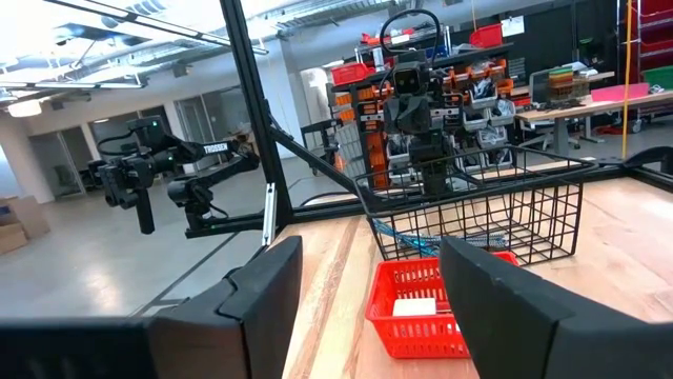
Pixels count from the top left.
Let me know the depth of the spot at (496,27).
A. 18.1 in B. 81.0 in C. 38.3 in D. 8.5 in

B. 81.0 in

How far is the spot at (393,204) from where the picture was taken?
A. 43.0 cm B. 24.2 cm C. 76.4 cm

C. 76.4 cm

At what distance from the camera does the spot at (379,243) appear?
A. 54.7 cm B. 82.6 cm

A. 54.7 cm

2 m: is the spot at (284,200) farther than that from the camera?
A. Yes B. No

B. No

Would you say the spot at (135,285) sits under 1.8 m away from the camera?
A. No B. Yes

A. No

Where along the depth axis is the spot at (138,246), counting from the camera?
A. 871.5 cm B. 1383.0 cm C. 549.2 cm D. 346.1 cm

D. 346.1 cm

